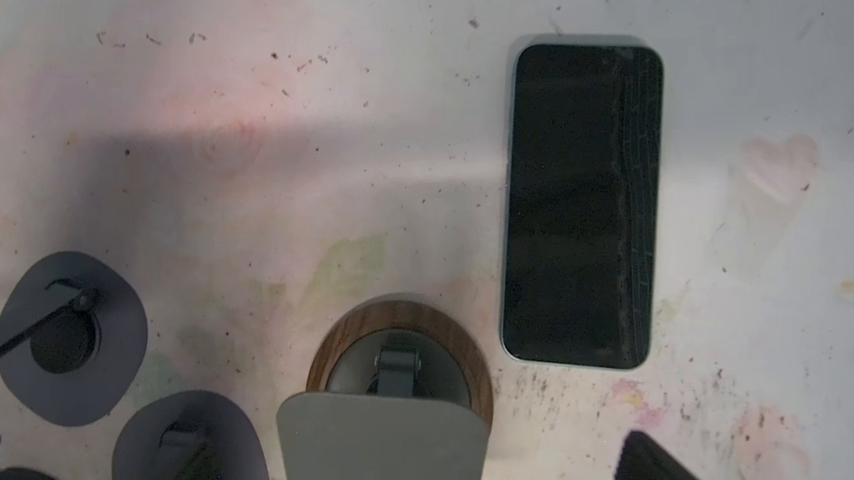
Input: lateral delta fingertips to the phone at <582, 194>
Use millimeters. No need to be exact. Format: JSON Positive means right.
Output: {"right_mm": 86}
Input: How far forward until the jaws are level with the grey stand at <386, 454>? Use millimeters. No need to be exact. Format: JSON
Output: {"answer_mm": 37}
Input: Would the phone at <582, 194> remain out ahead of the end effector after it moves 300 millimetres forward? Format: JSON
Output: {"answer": false}
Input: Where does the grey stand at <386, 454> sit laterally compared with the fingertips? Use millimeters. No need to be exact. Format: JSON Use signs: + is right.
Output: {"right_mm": -7}
